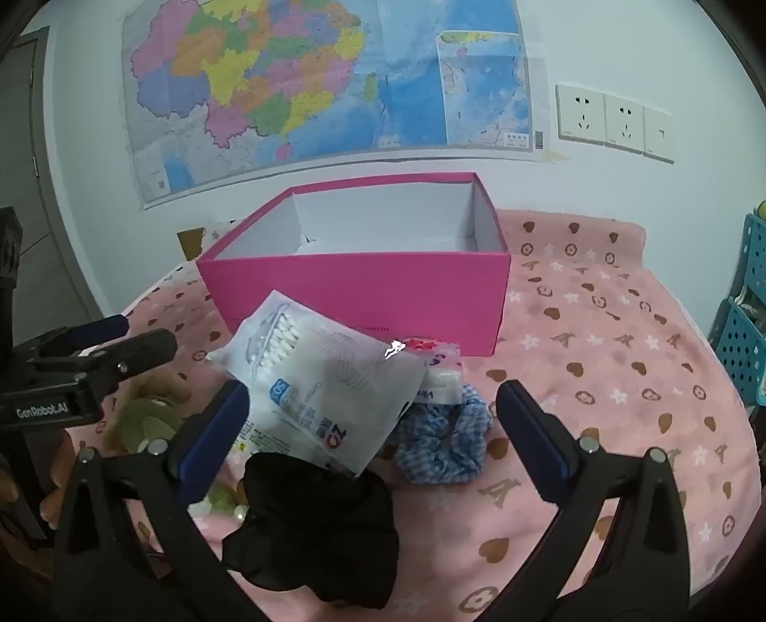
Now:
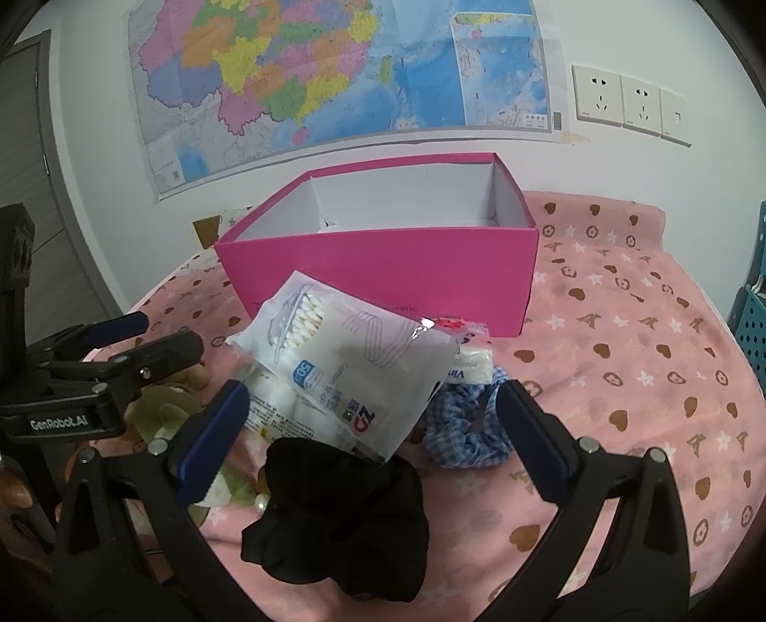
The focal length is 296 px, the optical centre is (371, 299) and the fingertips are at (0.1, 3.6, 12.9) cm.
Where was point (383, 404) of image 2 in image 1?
[354, 423]
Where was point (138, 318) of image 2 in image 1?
[118, 321]
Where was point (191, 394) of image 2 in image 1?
[172, 406]
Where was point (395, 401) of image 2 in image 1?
[365, 420]
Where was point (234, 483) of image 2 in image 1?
[215, 494]
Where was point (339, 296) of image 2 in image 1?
[315, 317]
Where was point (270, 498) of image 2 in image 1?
[248, 509]
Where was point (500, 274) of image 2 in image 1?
[471, 297]
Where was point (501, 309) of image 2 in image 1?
[473, 330]
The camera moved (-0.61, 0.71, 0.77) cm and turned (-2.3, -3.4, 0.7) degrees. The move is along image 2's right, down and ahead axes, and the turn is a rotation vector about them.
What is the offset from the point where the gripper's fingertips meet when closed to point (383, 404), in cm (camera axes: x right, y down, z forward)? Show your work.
Same point in image 1: (354, 423)
Lens distortion: too large to triangulate
Estimated depth ≈ 15.9 cm
Right of the camera ≈ 0.7 cm
Down from the camera ≈ 5.9 cm
From the fingertips = (right, down, depth) - fingertips = (0.7, 5.9, 15.9) - (0.1, 3.6, 12.9) = (0.6, 2.3, 3.0) cm
Between the fingers? no
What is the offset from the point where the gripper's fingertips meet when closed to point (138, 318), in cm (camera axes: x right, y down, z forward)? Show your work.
Same point in image 1: (118, 321)
Lens distortion: too large to triangulate
Estimated depth ≈ 18.0 cm
Right of the camera ≈ -18.5 cm
Down from the camera ≈ 1.5 cm
From the fingertips = (right, down, depth) - fingertips = (-18.5, 1.5, 18.0) - (0.1, 3.6, 12.9) = (-18.6, -2.1, 5.1) cm
Between the fingers? no
